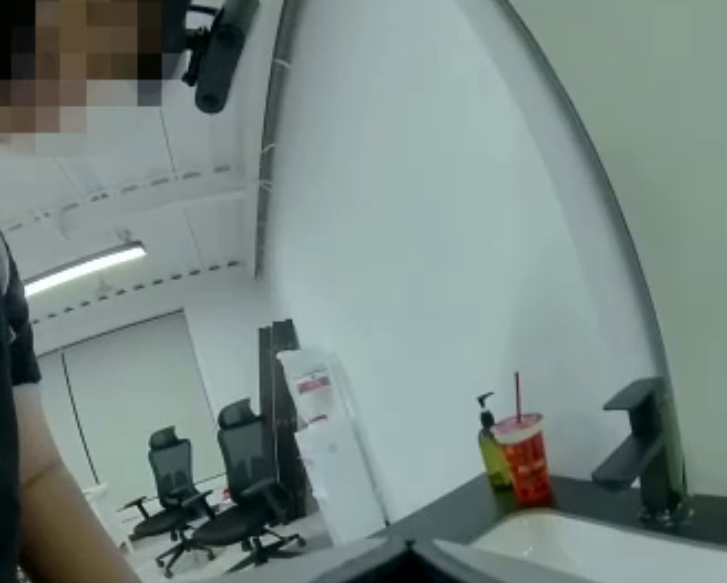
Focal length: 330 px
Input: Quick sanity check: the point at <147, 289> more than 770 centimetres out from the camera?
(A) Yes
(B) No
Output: (B) No
